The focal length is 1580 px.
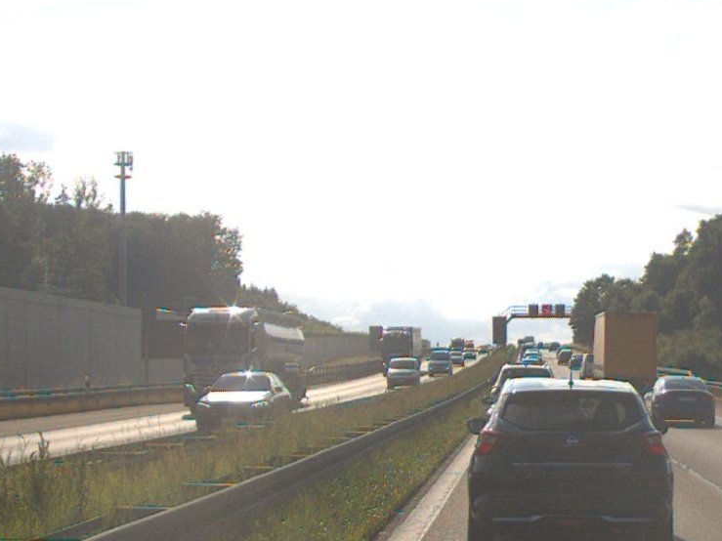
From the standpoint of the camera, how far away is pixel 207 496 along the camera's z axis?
36.2 ft

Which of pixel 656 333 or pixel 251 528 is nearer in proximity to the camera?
pixel 251 528

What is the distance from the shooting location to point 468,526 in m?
15.8

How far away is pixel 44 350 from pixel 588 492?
7282cm

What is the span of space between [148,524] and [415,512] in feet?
27.2

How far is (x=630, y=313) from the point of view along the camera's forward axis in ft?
246

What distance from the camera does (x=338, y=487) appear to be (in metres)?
15.2

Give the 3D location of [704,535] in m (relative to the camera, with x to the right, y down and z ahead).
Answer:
(3.30, 2.44, 14.85)

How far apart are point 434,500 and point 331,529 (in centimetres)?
608

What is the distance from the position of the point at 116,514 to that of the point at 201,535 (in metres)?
0.52

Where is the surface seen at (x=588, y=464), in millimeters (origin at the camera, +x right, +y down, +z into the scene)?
(1829, 1497, 12645)

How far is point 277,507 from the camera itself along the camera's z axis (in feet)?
42.5

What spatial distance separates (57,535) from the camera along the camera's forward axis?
8.58m

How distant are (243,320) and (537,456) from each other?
158 ft

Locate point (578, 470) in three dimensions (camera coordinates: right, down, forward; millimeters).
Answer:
(1751, 1541, 12676)

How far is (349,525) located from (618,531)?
2.75 metres

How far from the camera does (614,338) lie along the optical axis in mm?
75223

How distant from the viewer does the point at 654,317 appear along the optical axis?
75.2 m

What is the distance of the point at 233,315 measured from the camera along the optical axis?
2397 inches
